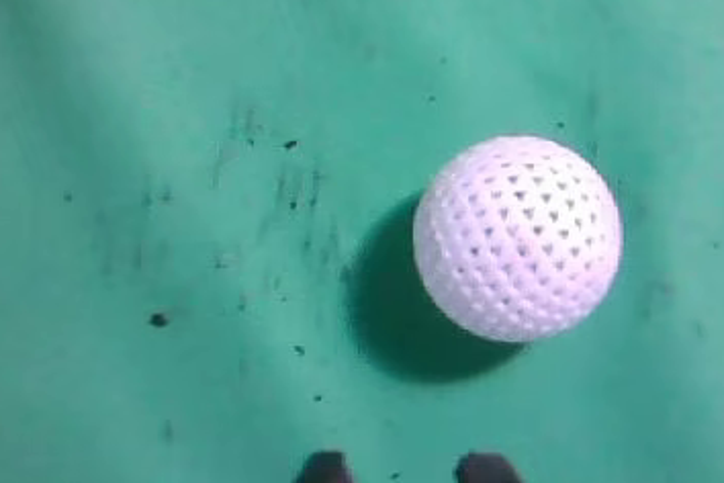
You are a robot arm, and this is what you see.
- Can you confirm the jaws are lined up with the ball to within 1 cm?
= nope
- In the direction the gripper is pointing, how far off is the ball? Give it in cm. Number only.
= 7
